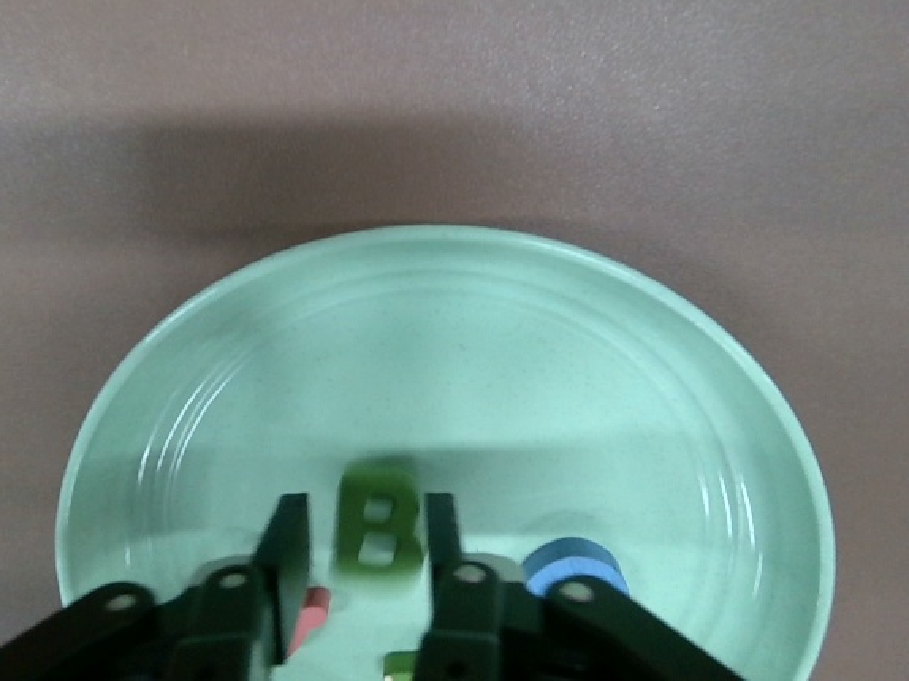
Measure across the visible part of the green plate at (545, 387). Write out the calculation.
Actual size ~ 17.4 cm
Edges: (73, 453), (811, 453)
Size in pixels = 811 - 73 = 738 px
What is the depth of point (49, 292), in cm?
16.5
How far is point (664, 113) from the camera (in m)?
0.145
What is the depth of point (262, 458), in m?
0.173
